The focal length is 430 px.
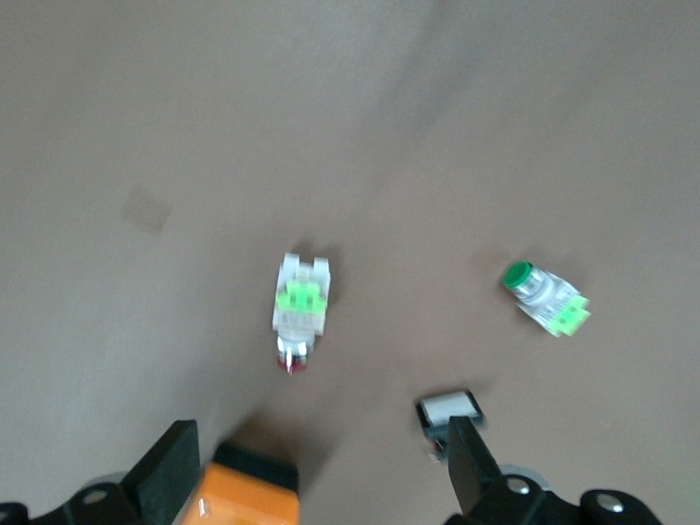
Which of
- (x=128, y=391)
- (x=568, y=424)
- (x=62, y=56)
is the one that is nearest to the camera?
(x=62, y=56)

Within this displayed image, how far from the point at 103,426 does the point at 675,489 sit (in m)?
0.54

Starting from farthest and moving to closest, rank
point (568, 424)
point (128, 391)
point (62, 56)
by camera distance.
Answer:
point (568, 424) → point (128, 391) → point (62, 56)

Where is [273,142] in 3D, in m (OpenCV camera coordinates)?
(-0.055, -0.087, 0.296)

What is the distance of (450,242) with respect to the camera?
0.33m

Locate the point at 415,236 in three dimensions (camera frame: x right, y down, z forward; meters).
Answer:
(0.047, -0.023, 0.325)

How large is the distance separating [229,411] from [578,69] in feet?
1.23

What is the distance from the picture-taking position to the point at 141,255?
0.30 m

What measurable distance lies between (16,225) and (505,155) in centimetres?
35.2

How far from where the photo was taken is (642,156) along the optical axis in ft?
1.08

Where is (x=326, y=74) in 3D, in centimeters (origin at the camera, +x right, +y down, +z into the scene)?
(-1.8, -13.1, 28.8)

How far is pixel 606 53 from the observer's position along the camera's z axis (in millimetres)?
304

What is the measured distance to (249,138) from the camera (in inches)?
11.54

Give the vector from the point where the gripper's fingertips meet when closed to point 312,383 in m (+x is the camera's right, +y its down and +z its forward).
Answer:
(-0.023, 0.033, 0.183)

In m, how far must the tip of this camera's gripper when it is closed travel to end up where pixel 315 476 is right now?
0.24

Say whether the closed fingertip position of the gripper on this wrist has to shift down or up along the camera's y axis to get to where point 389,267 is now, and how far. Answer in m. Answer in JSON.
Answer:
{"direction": "up", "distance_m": 0.062}

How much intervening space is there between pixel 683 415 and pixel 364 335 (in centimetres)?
32.1

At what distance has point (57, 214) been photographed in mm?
292

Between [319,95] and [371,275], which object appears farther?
[371,275]

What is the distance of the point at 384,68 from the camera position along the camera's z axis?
0.954ft

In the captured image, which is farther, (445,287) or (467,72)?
(445,287)

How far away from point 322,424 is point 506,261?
0.670ft

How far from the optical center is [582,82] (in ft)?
1.01

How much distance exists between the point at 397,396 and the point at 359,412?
1.39 inches

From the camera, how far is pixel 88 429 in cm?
33.6

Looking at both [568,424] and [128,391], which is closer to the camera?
[128,391]

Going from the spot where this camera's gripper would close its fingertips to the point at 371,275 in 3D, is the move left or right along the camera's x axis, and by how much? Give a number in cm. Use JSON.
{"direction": "right", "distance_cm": 2.4}
